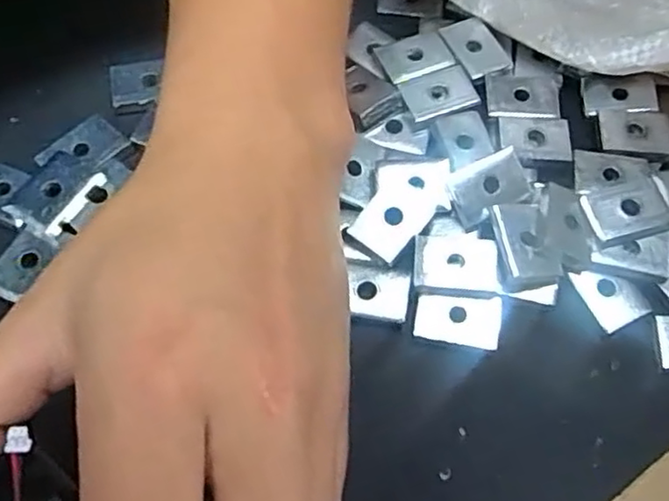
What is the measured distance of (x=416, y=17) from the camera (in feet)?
0.905

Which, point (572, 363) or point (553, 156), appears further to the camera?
point (553, 156)

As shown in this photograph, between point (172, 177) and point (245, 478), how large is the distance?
0.262 ft

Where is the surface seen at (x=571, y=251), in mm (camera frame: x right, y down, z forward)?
(81, 0, 218)

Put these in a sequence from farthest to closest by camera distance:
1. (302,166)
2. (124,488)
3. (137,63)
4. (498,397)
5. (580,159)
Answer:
(137,63) → (580,159) → (498,397) → (302,166) → (124,488)

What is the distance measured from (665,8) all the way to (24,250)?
0.762 ft

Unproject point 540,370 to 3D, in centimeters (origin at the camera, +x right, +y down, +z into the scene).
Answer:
(6.8, 4.0, 21.1)

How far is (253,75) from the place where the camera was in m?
0.195

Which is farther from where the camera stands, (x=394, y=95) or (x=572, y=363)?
(x=394, y=95)

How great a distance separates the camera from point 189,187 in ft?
0.568

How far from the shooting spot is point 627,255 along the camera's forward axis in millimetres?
218

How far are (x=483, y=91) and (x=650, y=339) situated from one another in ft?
0.362

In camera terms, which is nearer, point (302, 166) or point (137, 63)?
point (302, 166)

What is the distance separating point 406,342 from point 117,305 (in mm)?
100

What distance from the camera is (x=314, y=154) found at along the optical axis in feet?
0.634

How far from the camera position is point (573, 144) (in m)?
0.239

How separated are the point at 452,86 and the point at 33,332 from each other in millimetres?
166

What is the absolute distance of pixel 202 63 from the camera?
202 millimetres

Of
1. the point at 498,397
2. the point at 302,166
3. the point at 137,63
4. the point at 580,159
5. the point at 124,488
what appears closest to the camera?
the point at 124,488

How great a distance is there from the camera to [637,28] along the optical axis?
22.6 cm

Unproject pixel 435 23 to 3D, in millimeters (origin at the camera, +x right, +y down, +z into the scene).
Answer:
(43, -95, 277)

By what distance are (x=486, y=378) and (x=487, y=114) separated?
10.0cm

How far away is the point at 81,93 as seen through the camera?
271mm
